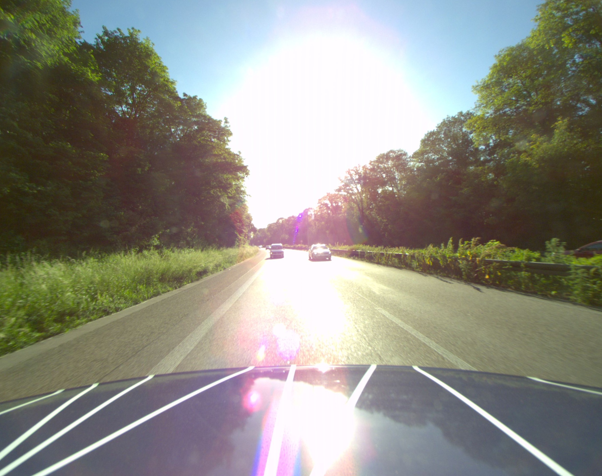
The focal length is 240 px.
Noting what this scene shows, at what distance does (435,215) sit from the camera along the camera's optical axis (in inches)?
1414

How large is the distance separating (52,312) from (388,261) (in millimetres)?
14718

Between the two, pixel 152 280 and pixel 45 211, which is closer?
pixel 152 280

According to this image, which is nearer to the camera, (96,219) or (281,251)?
(96,219)

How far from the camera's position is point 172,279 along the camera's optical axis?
975 cm

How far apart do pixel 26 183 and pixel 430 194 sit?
141ft

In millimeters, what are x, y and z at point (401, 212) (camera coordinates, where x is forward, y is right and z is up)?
(47647, 19748, 4942)

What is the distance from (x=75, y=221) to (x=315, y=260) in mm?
19721

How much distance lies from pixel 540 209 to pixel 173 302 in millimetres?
30987

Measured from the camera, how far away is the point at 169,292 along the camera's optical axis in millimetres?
8881

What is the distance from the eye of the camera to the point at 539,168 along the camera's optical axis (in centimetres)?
2124

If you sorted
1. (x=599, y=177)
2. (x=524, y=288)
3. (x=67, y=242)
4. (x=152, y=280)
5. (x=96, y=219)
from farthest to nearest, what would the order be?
(x=599, y=177)
(x=96, y=219)
(x=67, y=242)
(x=152, y=280)
(x=524, y=288)

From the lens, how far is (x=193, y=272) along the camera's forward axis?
1139 centimetres

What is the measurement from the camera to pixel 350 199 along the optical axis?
7607 centimetres

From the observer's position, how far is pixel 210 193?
79.0ft

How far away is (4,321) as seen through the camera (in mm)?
4126

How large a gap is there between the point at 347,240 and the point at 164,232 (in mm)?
64962

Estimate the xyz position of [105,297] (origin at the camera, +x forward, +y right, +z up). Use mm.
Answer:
(6158, -5275, -1609)

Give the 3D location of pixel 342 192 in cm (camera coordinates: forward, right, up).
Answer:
(7633, 1300, 1420)

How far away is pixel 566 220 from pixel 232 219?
119 feet

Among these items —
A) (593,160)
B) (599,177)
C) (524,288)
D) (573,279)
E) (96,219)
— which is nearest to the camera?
(573,279)

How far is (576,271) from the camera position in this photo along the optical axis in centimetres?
660
